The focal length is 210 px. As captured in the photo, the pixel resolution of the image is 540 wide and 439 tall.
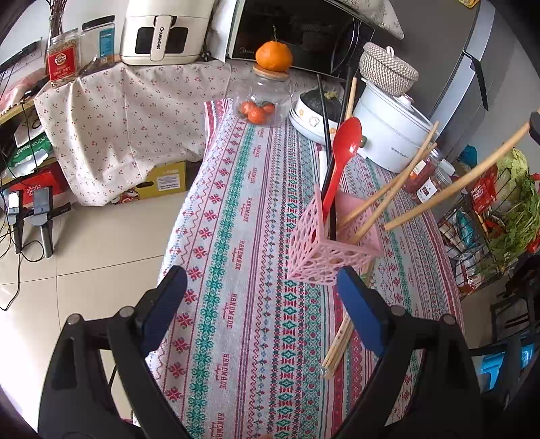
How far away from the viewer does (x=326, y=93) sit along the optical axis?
1.319 feet

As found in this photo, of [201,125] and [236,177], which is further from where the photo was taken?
[201,125]

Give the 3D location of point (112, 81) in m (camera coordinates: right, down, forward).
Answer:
(-0.366, -0.323, 0.337)

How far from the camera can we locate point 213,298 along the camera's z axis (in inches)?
8.38

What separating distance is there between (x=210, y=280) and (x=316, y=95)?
0.43m

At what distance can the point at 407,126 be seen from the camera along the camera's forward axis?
1.168ft

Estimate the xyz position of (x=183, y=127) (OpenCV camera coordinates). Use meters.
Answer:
(-0.233, -0.254, 0.557)

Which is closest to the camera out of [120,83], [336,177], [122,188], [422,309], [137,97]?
[336,177]

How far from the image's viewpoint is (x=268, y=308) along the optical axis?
220mm

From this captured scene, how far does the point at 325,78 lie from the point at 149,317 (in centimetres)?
77.1

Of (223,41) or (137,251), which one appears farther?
(137,251)

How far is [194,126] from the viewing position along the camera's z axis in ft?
1.88

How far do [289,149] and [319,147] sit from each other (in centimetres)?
8.6

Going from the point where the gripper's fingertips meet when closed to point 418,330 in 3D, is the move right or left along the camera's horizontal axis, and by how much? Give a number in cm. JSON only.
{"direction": "right", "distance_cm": 6.2}

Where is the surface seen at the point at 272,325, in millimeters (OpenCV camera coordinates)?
(13, 127, 209)

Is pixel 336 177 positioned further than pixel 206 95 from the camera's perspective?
No

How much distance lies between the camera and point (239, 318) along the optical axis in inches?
8.13

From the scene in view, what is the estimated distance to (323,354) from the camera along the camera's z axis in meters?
0.20

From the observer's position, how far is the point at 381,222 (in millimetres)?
359

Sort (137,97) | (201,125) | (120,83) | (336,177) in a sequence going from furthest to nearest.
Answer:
(201,125), (137,97), (120,83), (336,177)

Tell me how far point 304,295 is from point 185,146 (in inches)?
22.02

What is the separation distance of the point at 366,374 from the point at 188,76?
0.70 m

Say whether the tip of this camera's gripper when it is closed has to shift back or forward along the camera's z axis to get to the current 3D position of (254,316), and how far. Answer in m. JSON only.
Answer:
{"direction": "forward", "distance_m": 0.081}

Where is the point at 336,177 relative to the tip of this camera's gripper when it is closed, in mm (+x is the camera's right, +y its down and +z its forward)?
(73, -68, 58)

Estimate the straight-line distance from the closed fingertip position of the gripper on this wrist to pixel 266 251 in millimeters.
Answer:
138

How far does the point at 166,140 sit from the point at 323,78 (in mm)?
555

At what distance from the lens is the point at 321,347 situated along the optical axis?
0.20 meters
